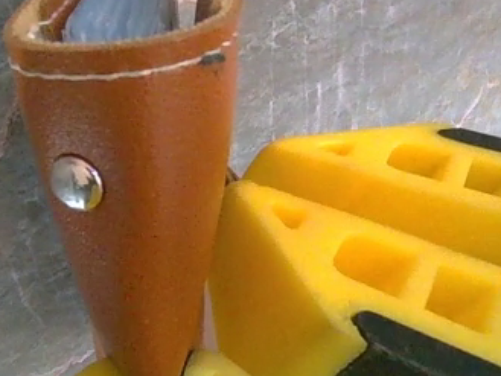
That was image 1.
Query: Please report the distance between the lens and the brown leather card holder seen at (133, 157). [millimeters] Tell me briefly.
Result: Close to 66 millimetres.
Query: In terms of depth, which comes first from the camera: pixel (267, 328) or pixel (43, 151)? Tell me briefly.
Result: Pixel (43, 151) is nearer the lens.
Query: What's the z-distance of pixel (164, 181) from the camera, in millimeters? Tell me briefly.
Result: Pixel (164, 181) sits about 69 millimetres away.
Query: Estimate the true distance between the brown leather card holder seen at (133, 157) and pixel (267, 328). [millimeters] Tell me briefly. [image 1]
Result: 41 millimetres
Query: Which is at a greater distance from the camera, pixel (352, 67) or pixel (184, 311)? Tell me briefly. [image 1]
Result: It would be pixel (352, 67).
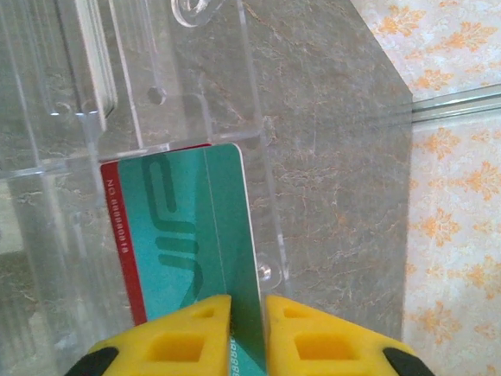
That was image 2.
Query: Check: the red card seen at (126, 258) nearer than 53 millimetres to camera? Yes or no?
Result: No.
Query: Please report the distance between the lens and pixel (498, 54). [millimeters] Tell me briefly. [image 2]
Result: It's roughly 458 millimetres from the lens.
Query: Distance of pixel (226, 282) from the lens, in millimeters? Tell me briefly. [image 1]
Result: The camera is 106 millimetres from pixel (226, 282).
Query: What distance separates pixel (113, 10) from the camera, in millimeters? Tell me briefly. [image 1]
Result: 100 millimetres or so.
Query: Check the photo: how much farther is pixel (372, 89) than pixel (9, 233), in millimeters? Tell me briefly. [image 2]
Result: Pixel (372, 89) is 297 millimetres farther back.
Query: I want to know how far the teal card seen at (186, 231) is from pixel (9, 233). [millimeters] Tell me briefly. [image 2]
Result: Best guess: 95 millimetres.
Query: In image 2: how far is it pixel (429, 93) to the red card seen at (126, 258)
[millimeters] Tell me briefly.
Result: Best guess: 590 millimetres.
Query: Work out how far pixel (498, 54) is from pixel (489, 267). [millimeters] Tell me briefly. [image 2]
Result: Approximately 295 millimetres.
